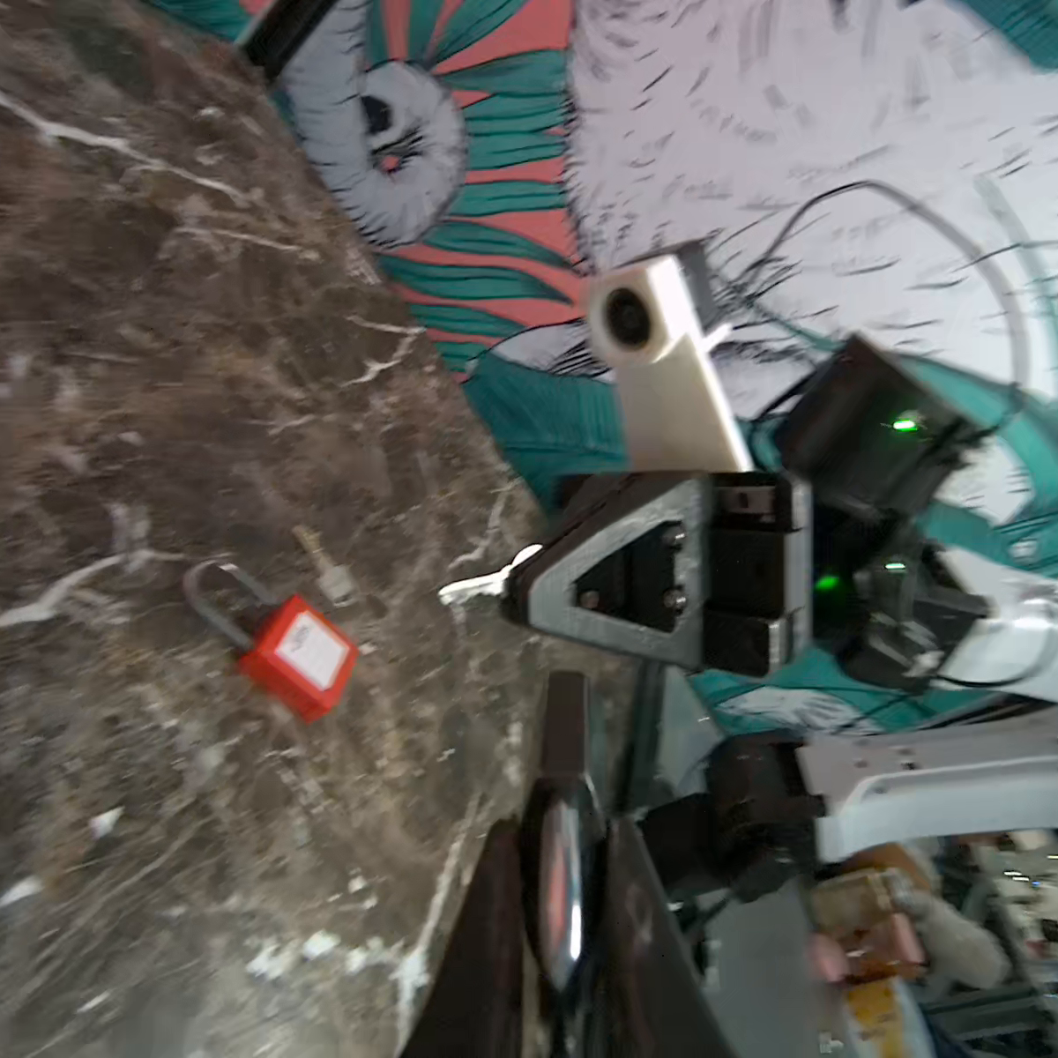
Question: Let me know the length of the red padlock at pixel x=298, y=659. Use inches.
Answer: 3.6 in

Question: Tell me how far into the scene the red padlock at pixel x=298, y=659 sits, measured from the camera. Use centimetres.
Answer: 28.5 cm

